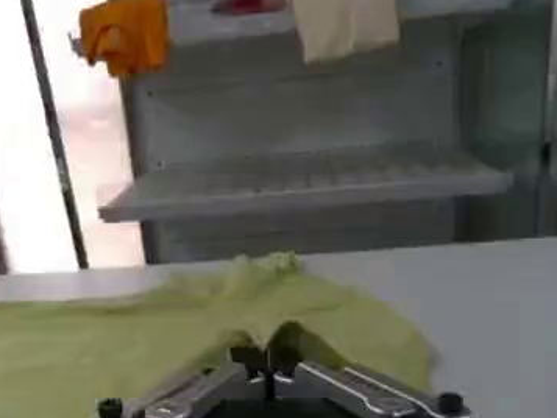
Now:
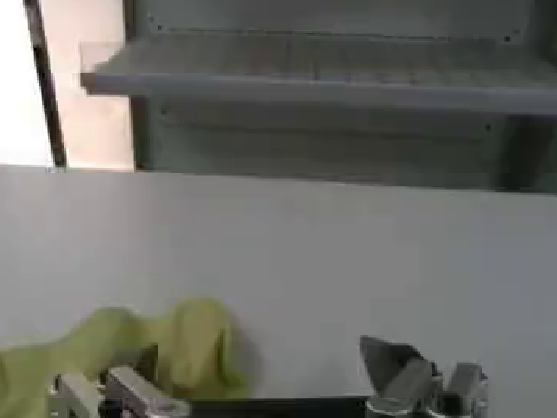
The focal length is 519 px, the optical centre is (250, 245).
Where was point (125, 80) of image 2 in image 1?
[134, 208]
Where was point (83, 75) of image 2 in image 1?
[100, 209]
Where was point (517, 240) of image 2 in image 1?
[372, 275]
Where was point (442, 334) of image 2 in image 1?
[307, 324]
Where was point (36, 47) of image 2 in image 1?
[64, 190]
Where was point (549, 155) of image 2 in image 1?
[490, 225]
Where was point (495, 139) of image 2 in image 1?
[448, 218]
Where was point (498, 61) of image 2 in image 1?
[429, 158]
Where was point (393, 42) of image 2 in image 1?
[347, 153]
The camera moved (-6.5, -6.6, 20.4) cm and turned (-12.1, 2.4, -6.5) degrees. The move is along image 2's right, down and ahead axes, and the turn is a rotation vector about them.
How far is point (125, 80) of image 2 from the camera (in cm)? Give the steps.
Match in image 1: (134, 208)
Lens distortion: small
Corrected for the turn = (134, 208) rotated by (12.1, -2.4, 6.5) degrees = (117, 79)
Shift in x = 117 - 125 = -8 px, too small to triangulate
Depth ≈ 90.9 cm
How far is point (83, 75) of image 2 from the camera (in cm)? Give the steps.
Match in image 1: (100, 209)
Lens distortion: small
Corrected for the turn = (100, 209) rotated by (12.1, -2.4, 6.5) degrees = (81, 75)
Shift in x = 81 - 83 = -2 px, too small to triangulate
Depth ≈ 91.7 cm
